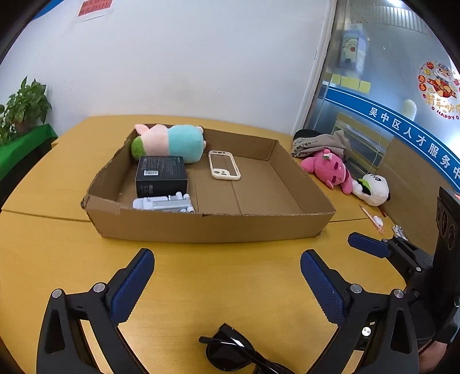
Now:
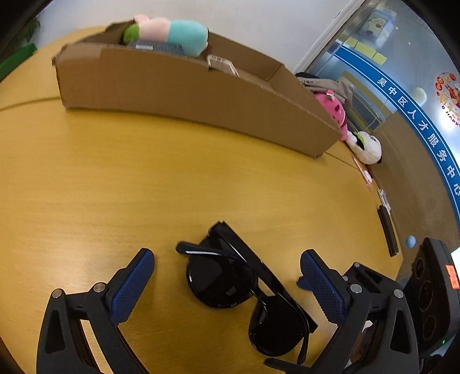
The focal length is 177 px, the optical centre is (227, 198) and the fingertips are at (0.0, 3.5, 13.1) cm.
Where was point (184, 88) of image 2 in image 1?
[189, 228]
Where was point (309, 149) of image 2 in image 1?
[307, 233]
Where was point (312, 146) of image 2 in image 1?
[309, 231]
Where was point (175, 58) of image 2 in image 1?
[175, 215]
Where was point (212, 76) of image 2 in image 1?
[207, 218]
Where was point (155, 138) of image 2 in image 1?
[176, 263]
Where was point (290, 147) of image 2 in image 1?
[288, 238]
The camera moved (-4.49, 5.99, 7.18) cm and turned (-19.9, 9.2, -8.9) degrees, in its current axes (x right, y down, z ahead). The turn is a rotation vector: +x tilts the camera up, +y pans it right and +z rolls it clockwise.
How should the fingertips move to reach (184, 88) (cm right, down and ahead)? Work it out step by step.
Match in image 1: (189, 228)
Lens distortion: too large to triangulate
Depth by eye ≈ 15.0 cm
Right of the camera ≈ -4.3 cm
Down from the camera ≈ -11.1 cm
From the fingertips = (right, down, depth) − fingertips = (-4.3, -11.1, 15.0) − (0.0, 3.5, 13.1) = (-4.3, -14.6, 1.9) cm
If I closed now, would that point be between the fingertips? no
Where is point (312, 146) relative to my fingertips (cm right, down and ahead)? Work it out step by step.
Match in image 1: (309, 231)
Lens distortion: too large to triangulate
Depth by eye ≈ 28.2 cm
Right of the camera ≈ 15.3 cm
Down from the camera ≈ -9.3 cm
From the fingertips = (right, down, depth) − fingertips = (15.3, -9.3, 28.2) − (0.0, 3.5, 13.1) = (15.3, -12.8, 15.1) cm
If I closed now, would that point be between the fingertips? no
